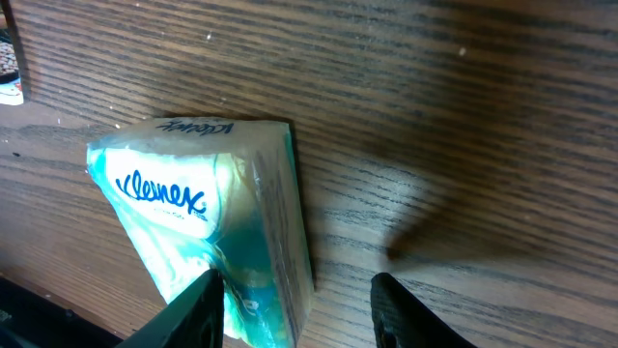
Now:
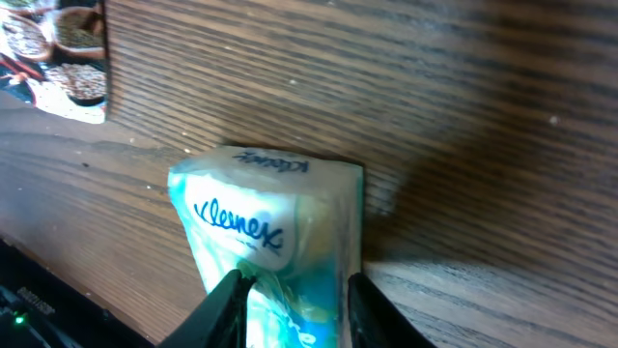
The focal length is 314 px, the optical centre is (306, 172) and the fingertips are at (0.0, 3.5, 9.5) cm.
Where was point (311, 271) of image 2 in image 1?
[239, 231]
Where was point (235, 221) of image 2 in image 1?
[158, 191]
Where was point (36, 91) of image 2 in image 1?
out of view
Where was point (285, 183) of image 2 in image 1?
[205, 145]
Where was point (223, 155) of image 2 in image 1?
[147, 126]
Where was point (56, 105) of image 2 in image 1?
out of view
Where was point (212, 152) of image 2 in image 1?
[139, 124]
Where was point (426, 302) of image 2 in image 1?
[369, 258]
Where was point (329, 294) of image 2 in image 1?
[262, 255]
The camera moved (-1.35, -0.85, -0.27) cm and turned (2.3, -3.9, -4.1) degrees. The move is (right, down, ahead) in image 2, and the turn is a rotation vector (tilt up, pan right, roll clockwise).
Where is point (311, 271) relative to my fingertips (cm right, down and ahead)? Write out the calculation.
Match in image 1: (239, 231)
Lens distortion: small
Without the rotation = (239, 231) rotated by (-2.3, 3.9, 4.1) degrees = (256, 239)
Disparity in x = 256 − 311 = -55 px
Pixels from centre = 256 − 306 = -50 px
Depth = (focal length × move right − pixels from centre × move ahead) / disparity = (314 × (-1.35) − (-50) × (-0.27)) / (-55) = (-423.9 − 13.5) / (-55) = -437.4 / (-55) = 8.0 cm
Right of the camera = (x − centre x) × depth / focal length = (311 − 306) × 8.0 / 314 = 0.1 cm
Down from the camera = (y − centre y) × depth / focal length = (271 − 172) × 8.0 / 314 = 2.5 cm
Offset = (right, down, depth) − fingertips = (0.1, 2.5, 8.0) − (0.0, 3.5, 9.5) = (0.1, -1.0, -1.5) cm
Between the fingers? maybe
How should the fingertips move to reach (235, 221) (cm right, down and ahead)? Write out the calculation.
Match in image 1: (158, 191)
Lens distortion: small
Without the rotation = (158, 191) rotated by (-2.3, 3.9, 4.1) degrees = (182, 193)
Disparity in x = 182 − 235 = -53 px
Pixels from centre = 182 − 306 = -124 px
Depth = (focal length × move right − pixels from centre × move ahead) / disparity = (314 × (-1.35) − (-124) × (-0.27)) / (-53) = (-423.9 − 33.48) / (-53) = -457.38 / (-53) = 8.6 cm
Right of the camera = (x − centre x) × depth / focal length = (235 − 306) × 8.6 / 314 = -1.9 cm
Down from the camera = (y − centre y) × depth / focal length = (221 − 172) × 8.6 / 314 = 1.3 cm
Offset = (right, down, depth) − fingertips = (-1.9, 1.3, 8.6) − (0.0, 3.5, 9.5) = (-1.9, -2.2, -0.9) cm
Between the fingers? no
